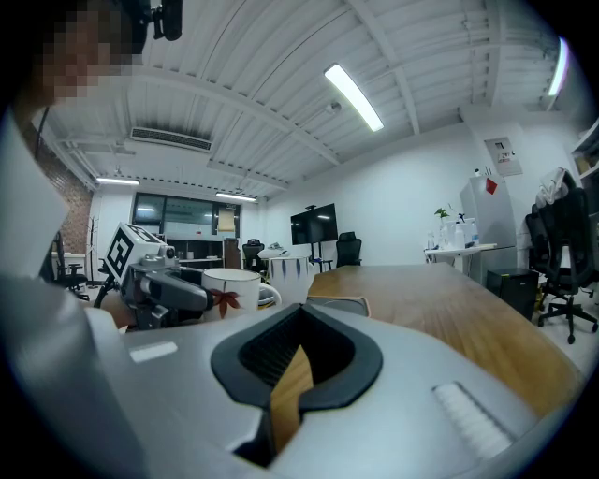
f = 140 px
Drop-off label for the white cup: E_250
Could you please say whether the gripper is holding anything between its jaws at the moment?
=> The gripper does not appear to be holding anything; the wooden tabletop just shows through its opening.
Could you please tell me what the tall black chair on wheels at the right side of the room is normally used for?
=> It is normally used for sitting on, such as when working at a desk.
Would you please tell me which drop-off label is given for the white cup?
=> The drop-off label given for the white cup is E_250.
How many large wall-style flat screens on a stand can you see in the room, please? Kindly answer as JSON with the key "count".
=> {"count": 1}
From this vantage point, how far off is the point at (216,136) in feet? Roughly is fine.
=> 7 feet
